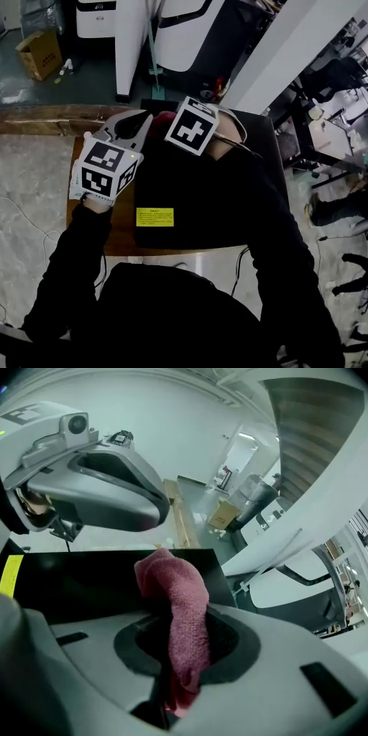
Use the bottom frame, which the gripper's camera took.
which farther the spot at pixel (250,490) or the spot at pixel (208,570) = the spot at pixel (250,490)
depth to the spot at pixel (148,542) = 172 cm
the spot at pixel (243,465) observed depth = 269 cm
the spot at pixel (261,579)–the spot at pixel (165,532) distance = 164 cm
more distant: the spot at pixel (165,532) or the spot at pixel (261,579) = the spot at pixel (165,532)
